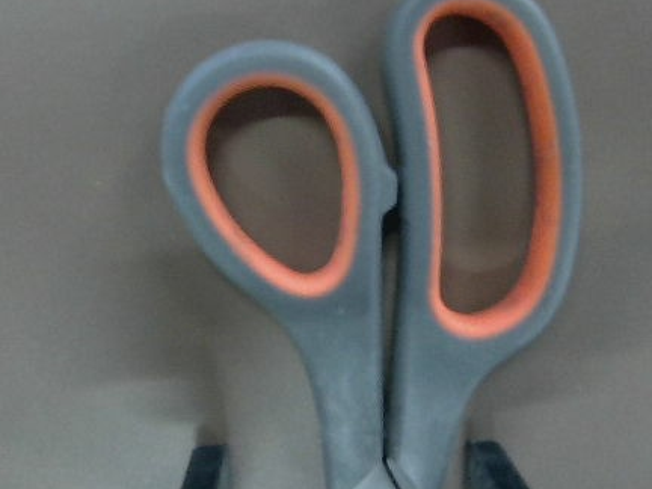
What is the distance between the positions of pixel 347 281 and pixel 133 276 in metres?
0.044

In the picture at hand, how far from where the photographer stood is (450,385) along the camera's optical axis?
5.49 inches

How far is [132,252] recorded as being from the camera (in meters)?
0.140

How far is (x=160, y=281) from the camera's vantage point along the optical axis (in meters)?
0.142

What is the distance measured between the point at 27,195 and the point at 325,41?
0.066m

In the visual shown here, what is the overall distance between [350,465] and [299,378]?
2.0cm

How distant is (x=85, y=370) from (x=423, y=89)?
0.290 ft

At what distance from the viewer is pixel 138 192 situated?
138 millimetres

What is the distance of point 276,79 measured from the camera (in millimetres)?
130

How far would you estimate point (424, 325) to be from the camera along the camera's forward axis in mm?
137

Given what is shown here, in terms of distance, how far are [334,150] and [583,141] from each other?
0.051m

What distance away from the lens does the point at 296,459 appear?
0.152 m

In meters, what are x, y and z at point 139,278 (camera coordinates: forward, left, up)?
(0.141, 0.038, -0.007)

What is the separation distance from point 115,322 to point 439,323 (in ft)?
0.214

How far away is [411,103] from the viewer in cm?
13.2

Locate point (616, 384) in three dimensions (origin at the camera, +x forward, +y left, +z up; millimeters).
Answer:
(154, -62, -30)

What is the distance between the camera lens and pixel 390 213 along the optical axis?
0.138 m

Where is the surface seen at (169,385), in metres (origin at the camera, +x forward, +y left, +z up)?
(0.146, 0.033, -0.030)
